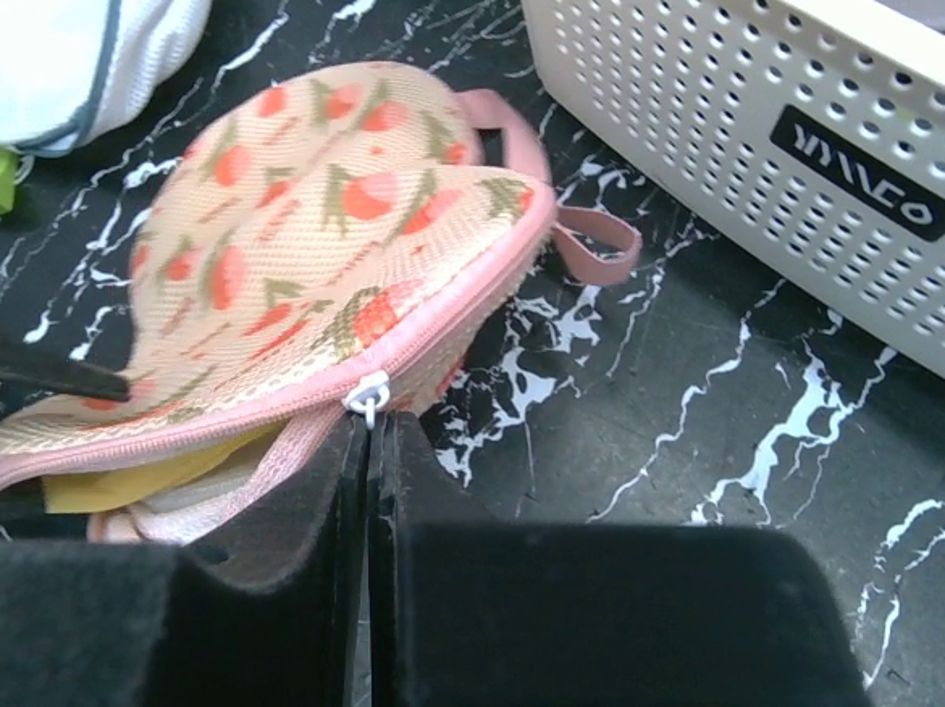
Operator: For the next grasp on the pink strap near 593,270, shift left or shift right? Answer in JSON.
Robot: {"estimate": "right"}
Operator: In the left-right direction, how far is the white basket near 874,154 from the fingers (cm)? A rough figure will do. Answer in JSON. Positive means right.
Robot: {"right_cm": 14}
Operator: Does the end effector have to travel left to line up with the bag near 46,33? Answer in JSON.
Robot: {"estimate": true}
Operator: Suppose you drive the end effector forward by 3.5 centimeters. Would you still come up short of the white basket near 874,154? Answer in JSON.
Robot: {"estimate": true}
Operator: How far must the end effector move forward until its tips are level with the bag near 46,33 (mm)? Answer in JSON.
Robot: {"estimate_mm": 309}
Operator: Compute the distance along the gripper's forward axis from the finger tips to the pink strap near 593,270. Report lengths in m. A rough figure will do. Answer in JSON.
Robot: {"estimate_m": 0.14}
